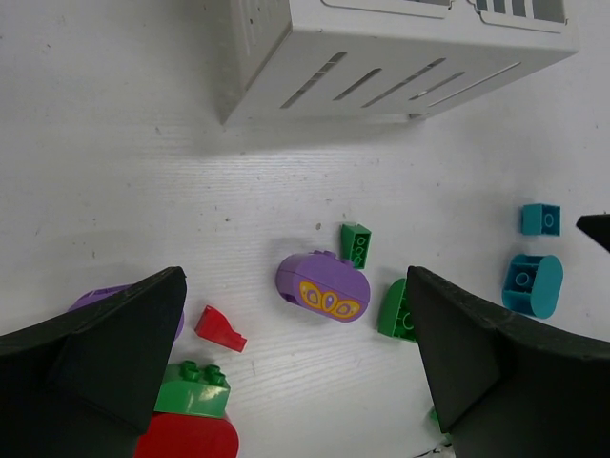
Query: Pulling the small green lego seen at [197, 391] toward the side edge of the photo it's closest to: right or left?
Result: left
Query: Would a hand coming straight in from the right edge of the frame pass the purple rounded lego seen at [318, 281]'s horizontal position before reaching the small green lego seen at [197, 391]'s?
Result: yes
Query: Turn the image upside down: which of the small green lego seen at [197, 391] or the purple rounded lego seen at [318, 281] would now appear lower?
Result: the purple rounded lego
